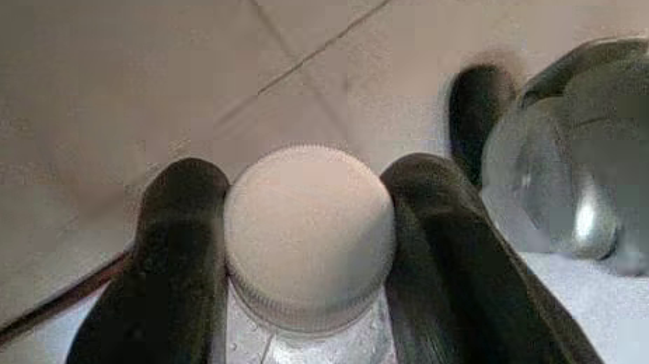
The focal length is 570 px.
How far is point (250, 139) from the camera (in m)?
0.622
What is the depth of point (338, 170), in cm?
9.0
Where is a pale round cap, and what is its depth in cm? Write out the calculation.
Position in the image: (309, 214)
Opposite edges: (309, 146), (309, 331)
Apparent span = 331 - 146 = 185 px
Physical span ≈ 2.9 cm
Distance = focal length × physical span / apparent span = 570 × 2.9 / 185 = 8.9 cm
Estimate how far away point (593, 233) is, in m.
0.235
